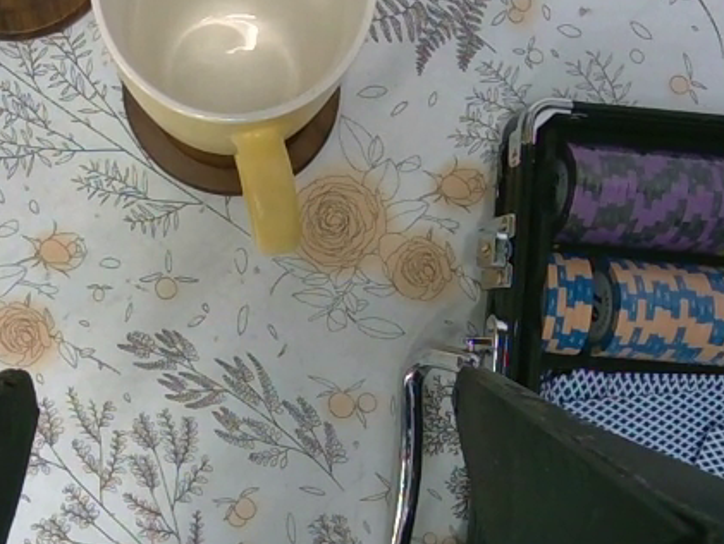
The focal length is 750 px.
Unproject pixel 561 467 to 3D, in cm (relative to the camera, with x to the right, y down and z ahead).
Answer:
(2.6, 2.6, 10.4)

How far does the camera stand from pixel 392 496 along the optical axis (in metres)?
0.323

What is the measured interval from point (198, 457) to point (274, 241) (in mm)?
128

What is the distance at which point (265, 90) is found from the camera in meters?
0.312

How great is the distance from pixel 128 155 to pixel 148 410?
10.8 cm

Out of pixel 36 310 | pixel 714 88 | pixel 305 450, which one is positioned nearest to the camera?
pixel 36 310

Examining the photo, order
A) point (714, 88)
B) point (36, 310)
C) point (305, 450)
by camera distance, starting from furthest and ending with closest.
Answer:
point (714, 88) → point (305, 450) → point (36, 310)

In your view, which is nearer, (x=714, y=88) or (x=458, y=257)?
(x=458, y=257)

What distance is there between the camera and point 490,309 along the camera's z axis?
0.315 metres

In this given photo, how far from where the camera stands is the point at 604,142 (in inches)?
12.09

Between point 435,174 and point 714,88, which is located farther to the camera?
point 714,88

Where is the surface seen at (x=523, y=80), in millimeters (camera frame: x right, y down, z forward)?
(68, -82, 336)

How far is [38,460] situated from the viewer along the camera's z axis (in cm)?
29.4

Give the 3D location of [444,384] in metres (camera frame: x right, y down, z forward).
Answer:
(0.034, 0.048, 0.326)

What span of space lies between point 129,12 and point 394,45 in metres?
0.128

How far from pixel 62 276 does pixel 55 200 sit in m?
0.032

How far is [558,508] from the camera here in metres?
0.105

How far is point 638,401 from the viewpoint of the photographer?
0.312 meters

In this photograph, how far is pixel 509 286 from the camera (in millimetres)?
295

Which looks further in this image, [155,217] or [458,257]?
[458,257]

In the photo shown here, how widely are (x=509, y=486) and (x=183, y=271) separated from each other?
211 mm

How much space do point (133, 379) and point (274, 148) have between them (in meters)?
0.137

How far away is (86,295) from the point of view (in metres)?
0.299
